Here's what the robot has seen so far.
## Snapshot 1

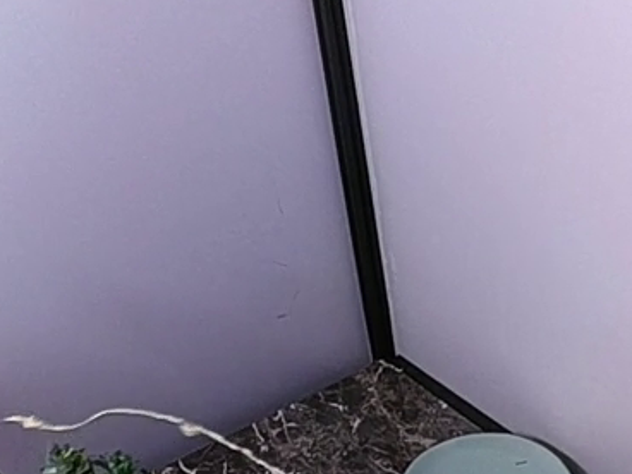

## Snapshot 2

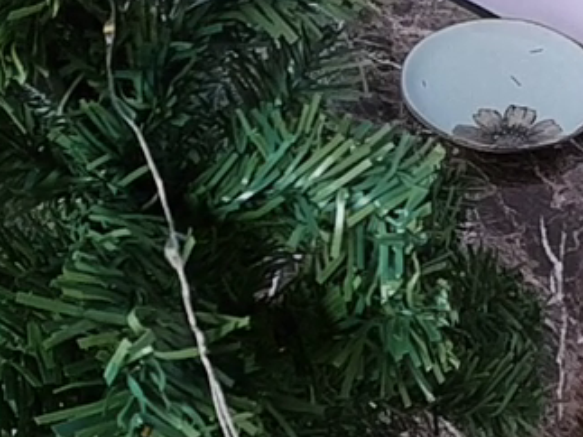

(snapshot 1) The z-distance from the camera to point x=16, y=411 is 683 millimeters.
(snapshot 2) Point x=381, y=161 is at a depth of 153 millimeters.
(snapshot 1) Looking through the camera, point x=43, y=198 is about 651 millimeters away.
